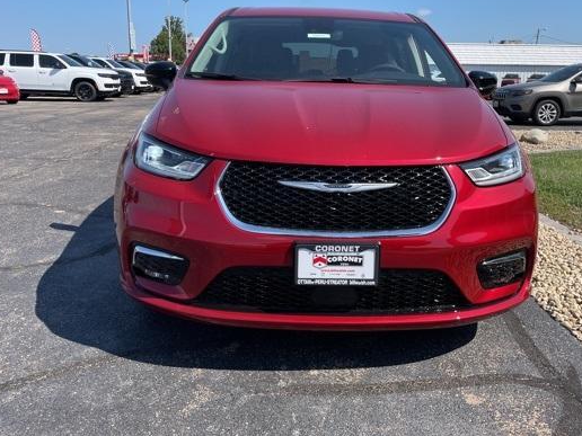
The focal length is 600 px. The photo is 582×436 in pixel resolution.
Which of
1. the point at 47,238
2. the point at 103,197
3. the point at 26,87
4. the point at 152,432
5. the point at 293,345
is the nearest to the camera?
the point at 152,432

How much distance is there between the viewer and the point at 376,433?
7.54 feet

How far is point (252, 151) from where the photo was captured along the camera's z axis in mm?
2466

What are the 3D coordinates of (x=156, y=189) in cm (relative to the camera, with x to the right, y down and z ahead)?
(-57, -12, 255)

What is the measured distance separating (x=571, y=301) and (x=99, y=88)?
2144cm

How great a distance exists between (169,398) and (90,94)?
21971mm

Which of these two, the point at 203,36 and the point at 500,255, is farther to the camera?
the point at 203,36

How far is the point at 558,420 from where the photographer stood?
2375 millimetres

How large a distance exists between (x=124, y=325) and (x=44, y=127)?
11029 mm

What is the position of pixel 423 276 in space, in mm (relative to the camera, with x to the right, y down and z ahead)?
(548, 242, 2449)

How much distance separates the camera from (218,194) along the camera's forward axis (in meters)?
2.45

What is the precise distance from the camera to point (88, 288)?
144 inches

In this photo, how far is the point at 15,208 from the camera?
5595 mm

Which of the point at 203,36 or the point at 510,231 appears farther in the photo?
the point at 203,36

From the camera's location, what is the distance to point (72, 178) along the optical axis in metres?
7.12

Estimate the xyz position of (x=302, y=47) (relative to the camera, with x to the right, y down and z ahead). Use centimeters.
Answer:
(8, -109, 377)

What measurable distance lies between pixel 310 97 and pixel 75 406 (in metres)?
1.76

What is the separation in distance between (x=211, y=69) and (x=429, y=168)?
1744 millimetres

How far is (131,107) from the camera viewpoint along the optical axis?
792 inches

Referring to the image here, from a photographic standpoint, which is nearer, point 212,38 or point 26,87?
point 212,38

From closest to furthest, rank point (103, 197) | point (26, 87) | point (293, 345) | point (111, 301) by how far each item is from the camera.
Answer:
point (293, 345) < point (111, 301) < point (103, 197) < point (26, 87)

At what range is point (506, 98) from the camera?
50.8ft

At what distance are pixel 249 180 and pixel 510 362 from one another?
153cm
